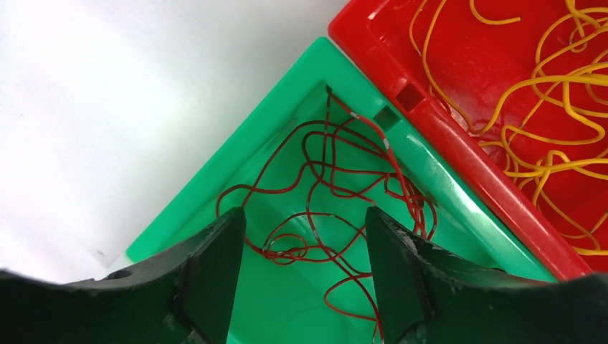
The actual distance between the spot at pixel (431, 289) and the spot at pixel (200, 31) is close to 18.0 centimeters.
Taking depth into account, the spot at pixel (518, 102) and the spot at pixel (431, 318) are 13.9 centimeters apart.
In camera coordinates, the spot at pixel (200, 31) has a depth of 18.0 centimeters.
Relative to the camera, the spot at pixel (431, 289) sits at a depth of 7.0 centimeters.
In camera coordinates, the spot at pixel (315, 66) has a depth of 10.2 centimeters.
